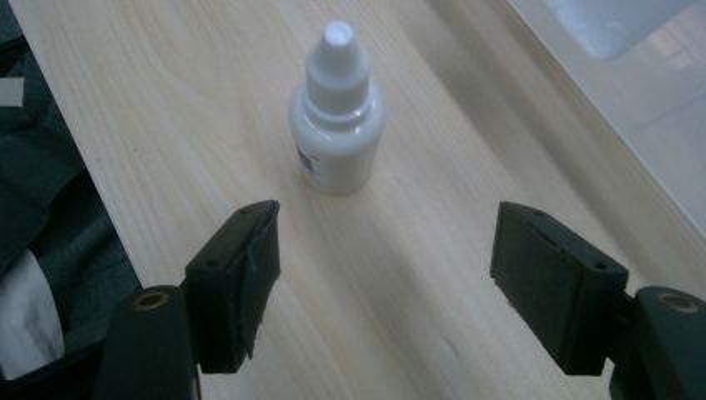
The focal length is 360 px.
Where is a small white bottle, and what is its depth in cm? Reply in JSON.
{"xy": [337, 105], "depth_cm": 9.5}
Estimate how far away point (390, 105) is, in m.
0.166
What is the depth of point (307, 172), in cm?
14.2
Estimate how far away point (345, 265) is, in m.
0.149
